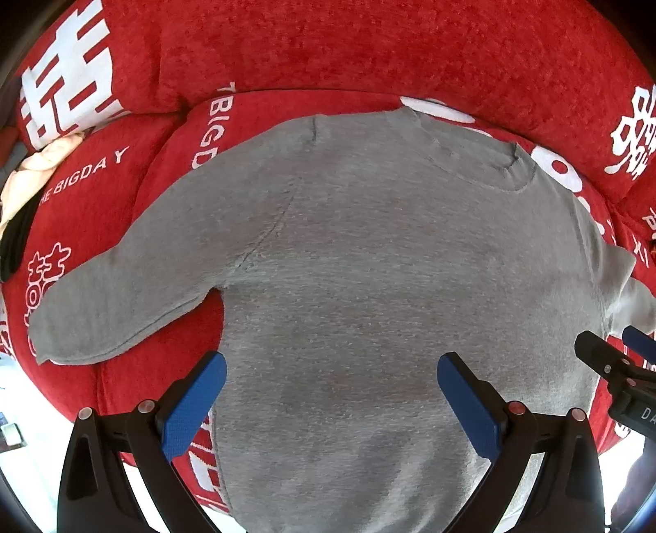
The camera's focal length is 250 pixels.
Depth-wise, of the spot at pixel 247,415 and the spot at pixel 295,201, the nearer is the spot at pixel 247,415.
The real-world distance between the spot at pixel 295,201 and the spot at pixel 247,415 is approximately 7 inches.
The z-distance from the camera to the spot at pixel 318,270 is 7 inches.
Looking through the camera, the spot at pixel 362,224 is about 7 inches away.
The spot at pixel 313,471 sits 6 inches from the camera.
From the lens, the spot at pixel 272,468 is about 6 inches away.
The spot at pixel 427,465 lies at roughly 6 inches from the camera.
